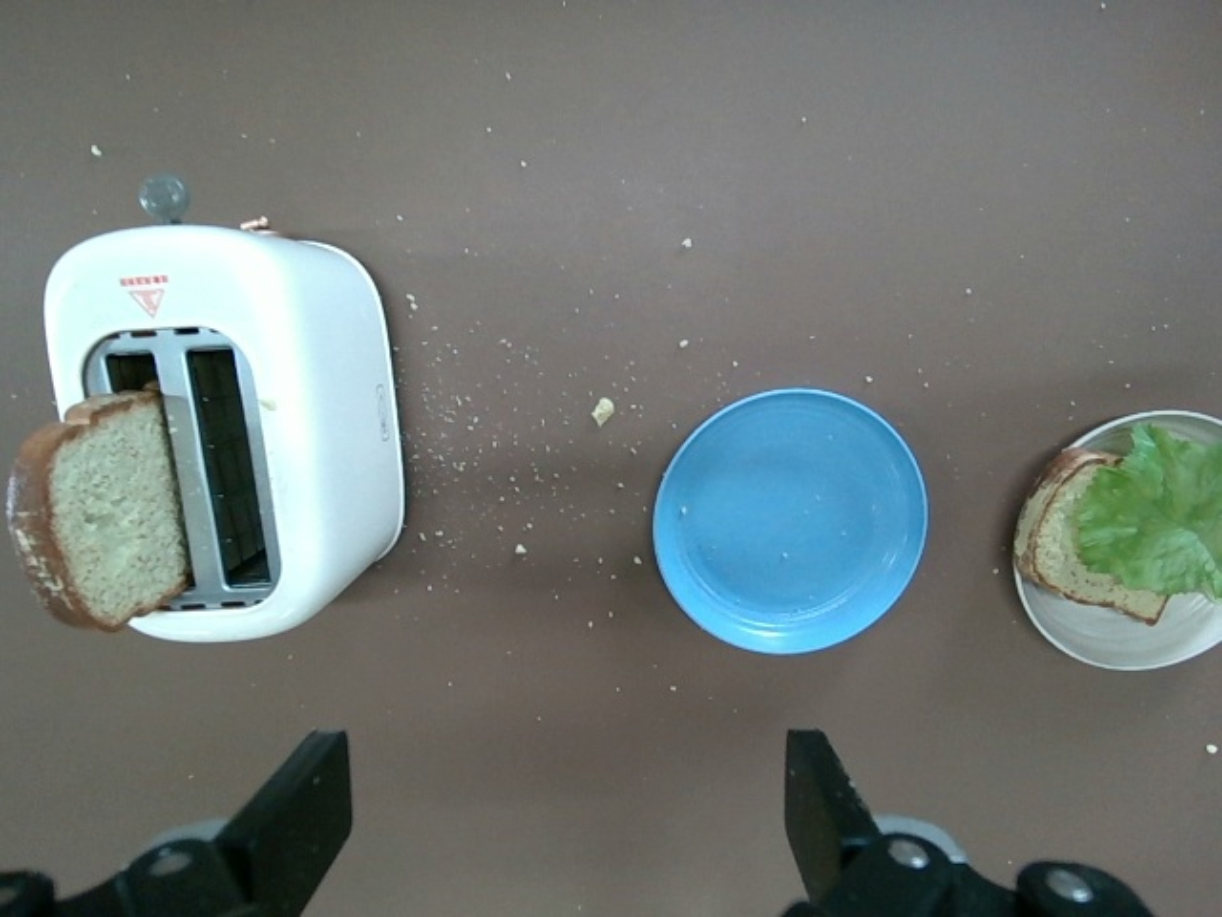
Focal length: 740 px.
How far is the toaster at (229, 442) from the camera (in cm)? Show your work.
Actual size ~ 21.5 cm
Endpoints: (205, 225), (251, 637)
Size in pixels = sqrt((251 - 205)**2 + (637 - 225)**2) = 415 px
Depth = focal length * actual size / size in pixels = 740 * 21.5 / 415 = 38.3 cm
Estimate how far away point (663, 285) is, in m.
0.521
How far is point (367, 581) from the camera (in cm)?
56.5
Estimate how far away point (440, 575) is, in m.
0.564
